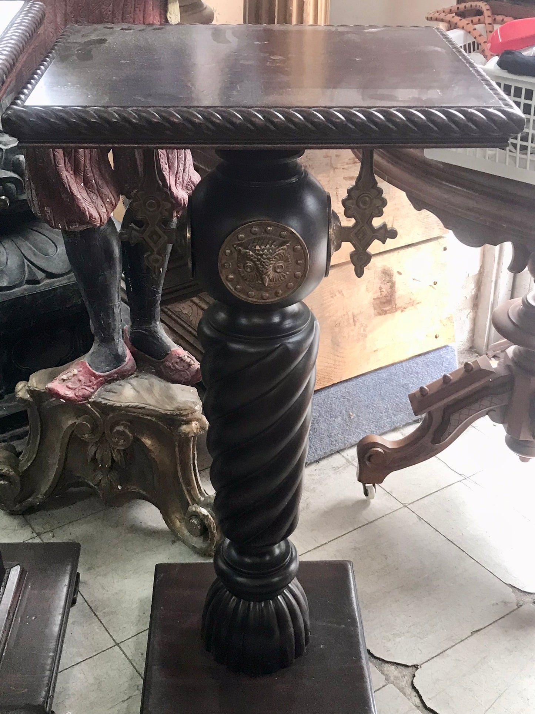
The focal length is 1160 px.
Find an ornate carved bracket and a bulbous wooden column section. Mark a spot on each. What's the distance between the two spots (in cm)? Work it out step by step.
Ornate carved bracket: at (438, 418), depth: about 219.6 cm
Bulbous wooden column section: at (257, 393), depth: about 164.1 cm
Difference across the image: about 34.5 cm
Depth difference = 219.6 - 164.1 = 55.5 cm
Straight-line distance = sqrt(difference across the image^2 + depth difference^2) = sqrt(34.5^2 + 55.5^2) = 65.3 cm
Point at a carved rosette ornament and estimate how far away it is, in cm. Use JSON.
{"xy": [364, 215], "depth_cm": 151.5}
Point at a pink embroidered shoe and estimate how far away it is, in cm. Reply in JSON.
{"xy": [87, 380], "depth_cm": 210.8}
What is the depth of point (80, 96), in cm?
143.4
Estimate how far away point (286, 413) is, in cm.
166.4
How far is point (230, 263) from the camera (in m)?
1.556
